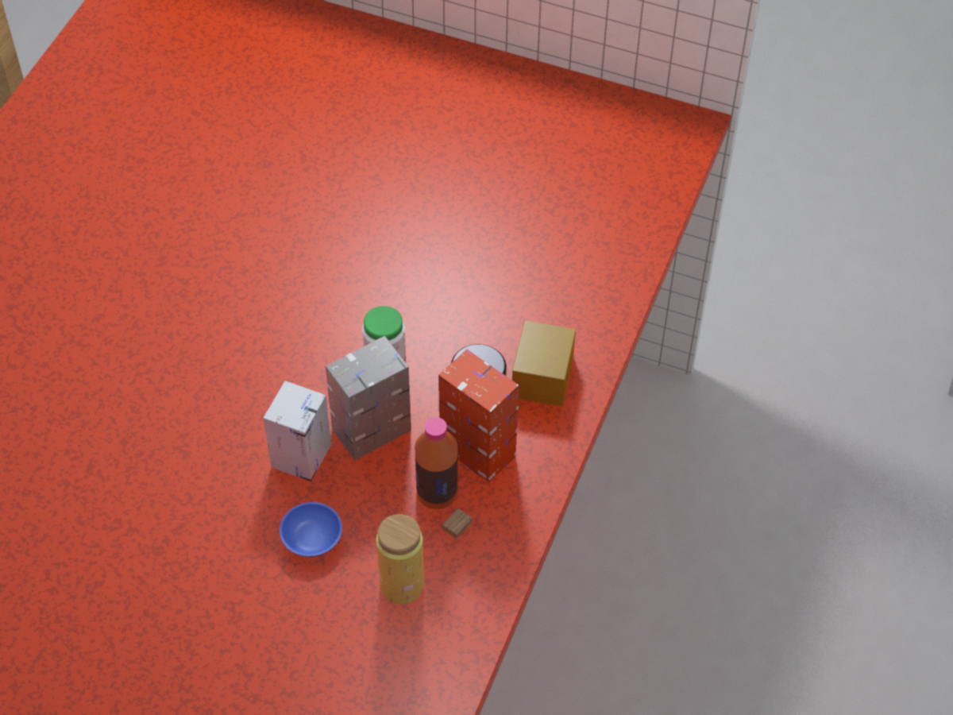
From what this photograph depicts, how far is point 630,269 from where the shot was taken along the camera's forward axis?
9.185ft

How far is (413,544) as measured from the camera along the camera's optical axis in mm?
2328

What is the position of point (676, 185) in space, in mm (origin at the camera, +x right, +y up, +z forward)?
(330, 284, 2907)

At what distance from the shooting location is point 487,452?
8.205 ft

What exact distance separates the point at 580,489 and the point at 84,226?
113.5cm

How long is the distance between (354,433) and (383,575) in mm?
236

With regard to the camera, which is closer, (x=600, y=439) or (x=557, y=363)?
(x=557, y=363)

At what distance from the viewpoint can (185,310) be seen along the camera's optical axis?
2.746 m

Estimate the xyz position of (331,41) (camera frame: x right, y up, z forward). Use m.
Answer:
(-0.256, 0.557, 3.103)

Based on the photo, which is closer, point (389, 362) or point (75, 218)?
point (389, 362)

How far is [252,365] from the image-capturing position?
268.3 cm

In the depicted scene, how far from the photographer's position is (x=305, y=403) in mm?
2486

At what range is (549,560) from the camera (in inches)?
131.99

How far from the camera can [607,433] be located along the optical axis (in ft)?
11.568

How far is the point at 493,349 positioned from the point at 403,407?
0.191m

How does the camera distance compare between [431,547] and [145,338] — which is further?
[145,338]

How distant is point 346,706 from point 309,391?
0.449 meters
